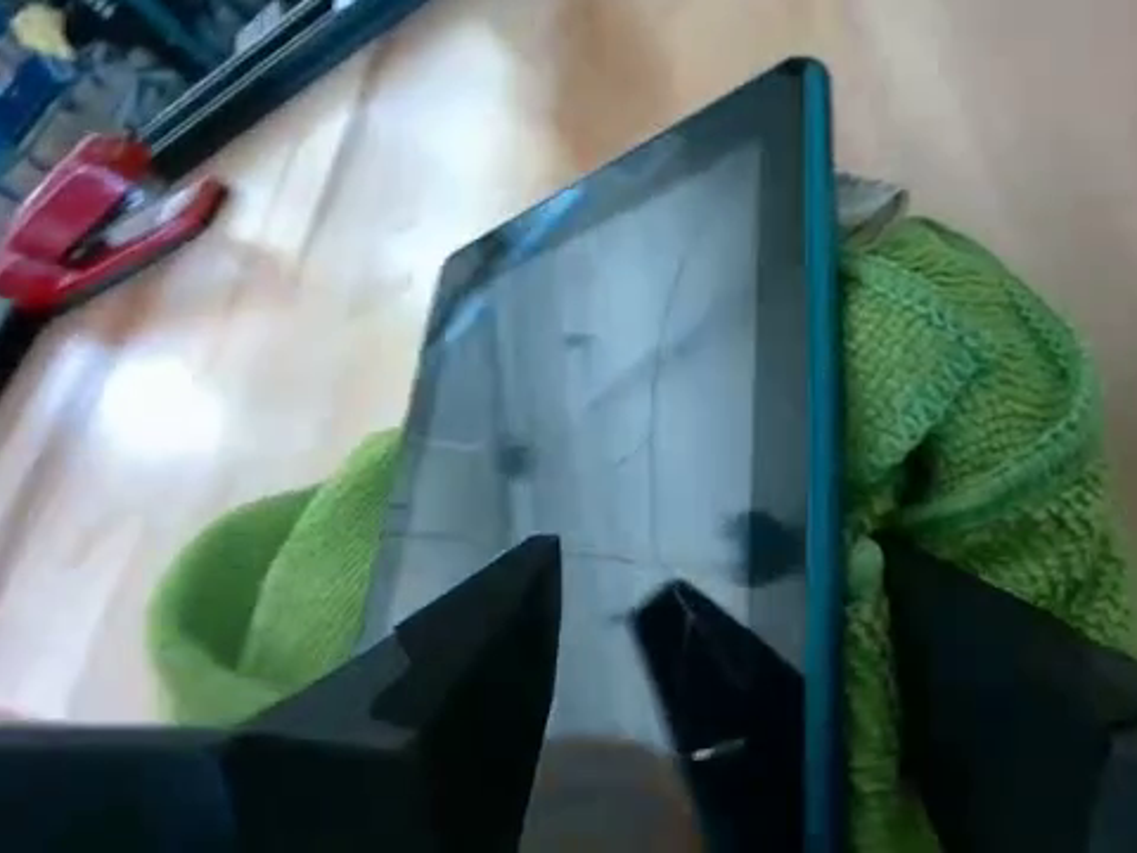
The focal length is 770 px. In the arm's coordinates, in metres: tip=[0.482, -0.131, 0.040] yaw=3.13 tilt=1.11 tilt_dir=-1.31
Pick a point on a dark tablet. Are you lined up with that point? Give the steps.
Dark tablet: at (614, 451)
Spot straight below the gripper: (712, 568)
Offset right in the picture ≈ -0.013 m
Offset up in the picture ≈ 0.022 m
Picture right, in the arm's axes = (cos(yaw), sin(yaw)) = (cos(3.13), sin(3.13)) = (-1.000, 0.012)
Picture up, in the arm's axes = (-sin(yaw), cos(yaw)) = (-0.012, -1.000)
Move = offset right · picture right + offset up · picture up = -0.013 · (-1.000, 0.012) + 0.022 · (-0.012, -1.000) = (0.013, -0.022) m
Target = tip + move = (0.482, -0.131) + (0.013, -0.022) = (0.495, -0.153) m
Distance to move = √(0.013² + (-0.022)²) = 0.026 m
Lined up (within 0.02 m)? 0.026 ≥ 0.02, so no
